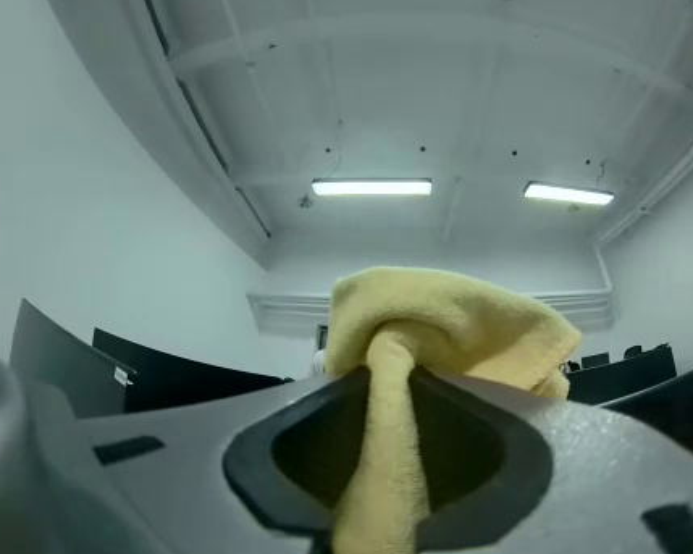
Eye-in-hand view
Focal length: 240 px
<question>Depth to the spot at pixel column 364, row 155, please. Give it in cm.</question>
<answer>The spot at pixel column 364, row 155 sits about 264.3 cm away.</answer>
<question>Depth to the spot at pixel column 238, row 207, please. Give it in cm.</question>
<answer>The spot at pixel column 238, row 207 sits about 325.4 cm away.</answer>
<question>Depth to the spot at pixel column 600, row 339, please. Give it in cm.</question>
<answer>The spot at pixel column 600, row 339 sits about 244.8 cm away.</answer>
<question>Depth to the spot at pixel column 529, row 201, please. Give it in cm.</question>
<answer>The spot at pixel column 529, row 201 sits about 259.6 cm away.</answer>
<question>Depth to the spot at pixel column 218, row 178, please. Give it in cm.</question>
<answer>The spot at pixel column 218, row 178 sits about 279.0 cm away.</answer>
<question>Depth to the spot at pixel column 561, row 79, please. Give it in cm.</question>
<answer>The spot at pixel column 561, row 79 sits about 125.4 cm away.</answer>
